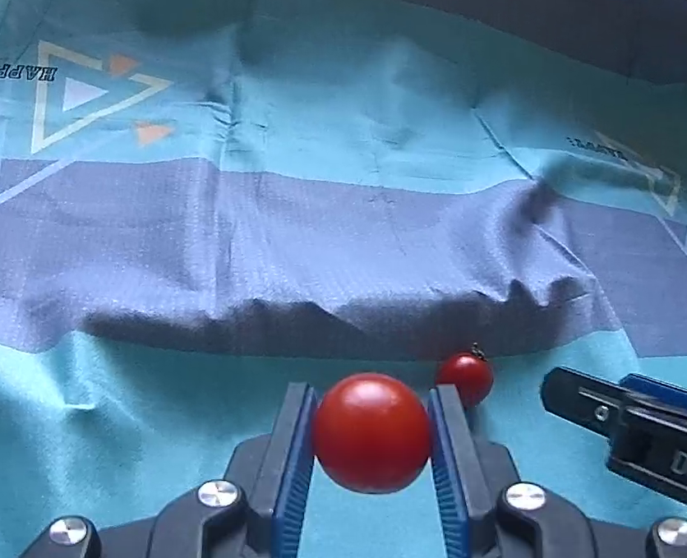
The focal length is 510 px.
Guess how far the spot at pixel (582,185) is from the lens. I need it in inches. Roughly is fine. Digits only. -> 17
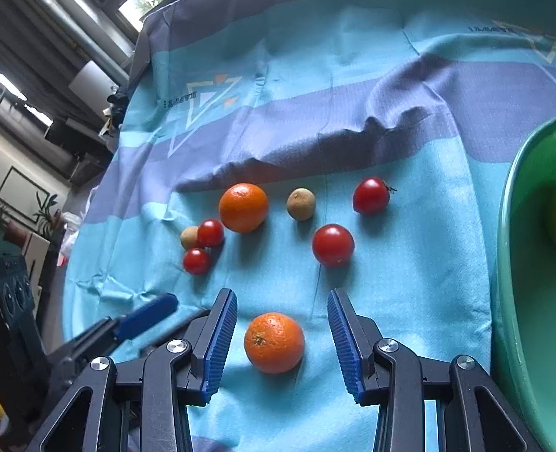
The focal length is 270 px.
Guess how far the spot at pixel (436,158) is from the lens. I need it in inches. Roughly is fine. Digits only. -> 7
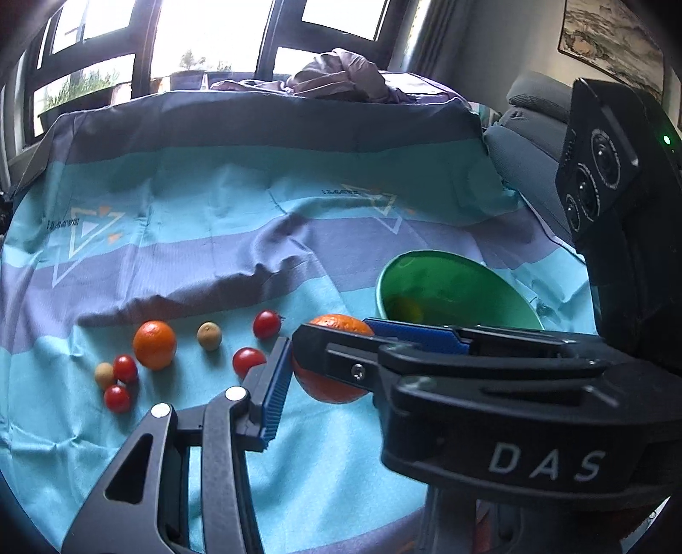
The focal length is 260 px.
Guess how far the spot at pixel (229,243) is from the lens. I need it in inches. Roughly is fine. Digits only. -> 14
